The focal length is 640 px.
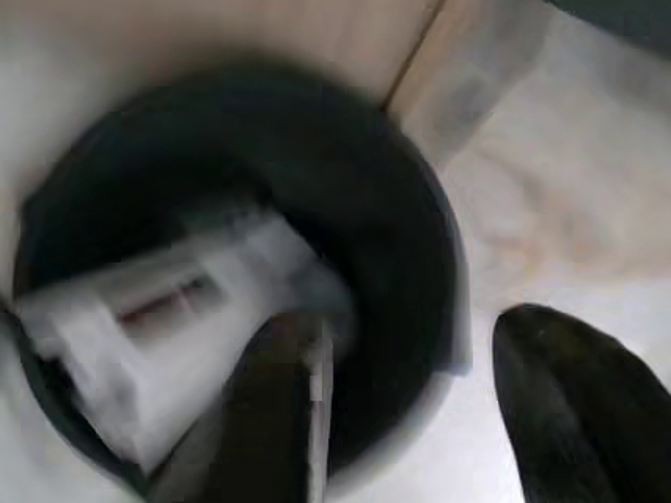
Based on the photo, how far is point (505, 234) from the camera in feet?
2.42

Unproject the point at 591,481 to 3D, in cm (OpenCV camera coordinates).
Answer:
(2.7, 2.4, 6.6)

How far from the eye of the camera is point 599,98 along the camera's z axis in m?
0.81

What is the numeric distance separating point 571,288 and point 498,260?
0.11 meters

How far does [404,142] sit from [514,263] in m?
0.32

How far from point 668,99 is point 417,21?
0.57 metres

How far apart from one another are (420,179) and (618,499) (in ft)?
1.37

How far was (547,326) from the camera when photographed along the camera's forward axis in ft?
0.28

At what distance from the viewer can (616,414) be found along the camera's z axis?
0.07 meters

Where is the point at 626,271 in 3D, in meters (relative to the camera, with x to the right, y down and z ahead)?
(0.360, 0.026, 0.797)

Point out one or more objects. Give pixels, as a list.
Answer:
- white carton [157, 329]

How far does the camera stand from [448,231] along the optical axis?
0.46 metres

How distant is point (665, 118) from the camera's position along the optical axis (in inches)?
32.86

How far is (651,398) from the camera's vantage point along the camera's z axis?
70 mm

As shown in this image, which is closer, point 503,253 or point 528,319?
point 528,319

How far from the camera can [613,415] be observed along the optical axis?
6.7 centimetres
